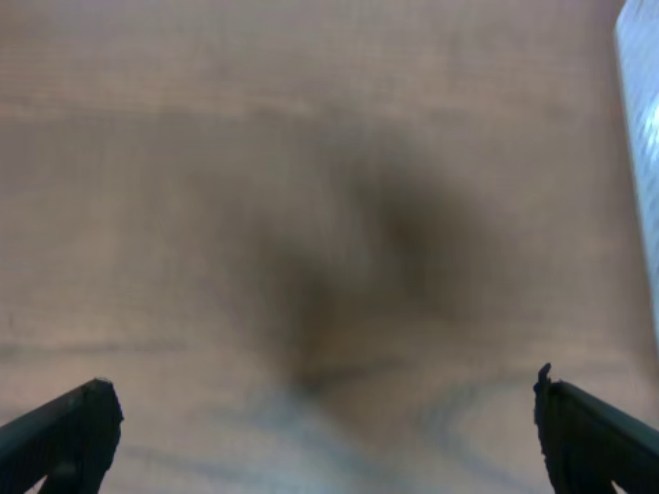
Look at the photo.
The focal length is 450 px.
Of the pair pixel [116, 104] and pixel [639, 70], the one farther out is pixel [116, 104].
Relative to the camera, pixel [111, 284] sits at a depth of 12.0 in.
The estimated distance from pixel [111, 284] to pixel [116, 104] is 6.2 in.
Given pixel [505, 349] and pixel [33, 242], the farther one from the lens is pixel [33, 242].
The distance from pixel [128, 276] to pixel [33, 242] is 3.3 in.
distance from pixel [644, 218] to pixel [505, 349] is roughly 5.1 in
